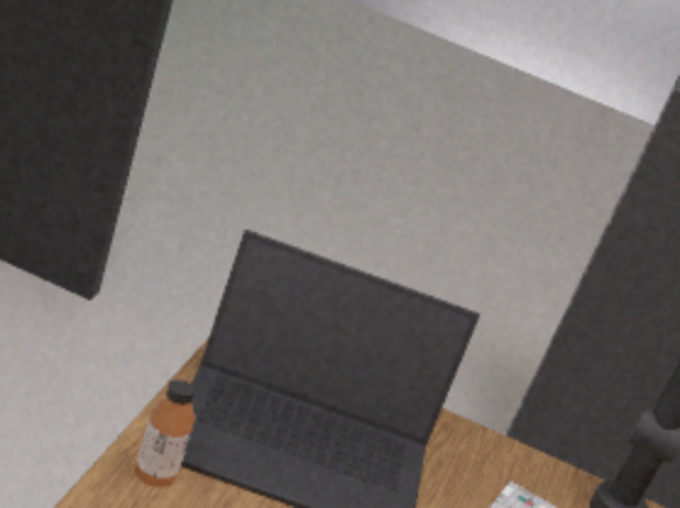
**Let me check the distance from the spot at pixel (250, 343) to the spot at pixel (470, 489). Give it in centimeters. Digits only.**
34

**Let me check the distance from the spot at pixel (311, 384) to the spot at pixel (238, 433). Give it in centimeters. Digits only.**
14

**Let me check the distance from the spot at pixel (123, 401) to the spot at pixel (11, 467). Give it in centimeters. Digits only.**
35

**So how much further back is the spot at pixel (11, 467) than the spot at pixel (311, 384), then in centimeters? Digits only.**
72

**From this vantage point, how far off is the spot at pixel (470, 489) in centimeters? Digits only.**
165

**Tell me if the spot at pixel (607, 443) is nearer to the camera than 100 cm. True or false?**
false

